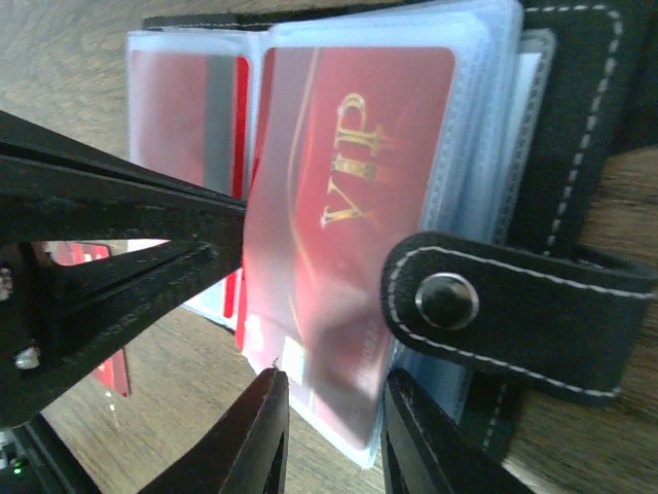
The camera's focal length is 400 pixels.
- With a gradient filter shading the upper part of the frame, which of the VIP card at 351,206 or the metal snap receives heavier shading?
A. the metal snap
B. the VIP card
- B
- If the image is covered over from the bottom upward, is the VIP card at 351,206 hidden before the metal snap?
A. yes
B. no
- B
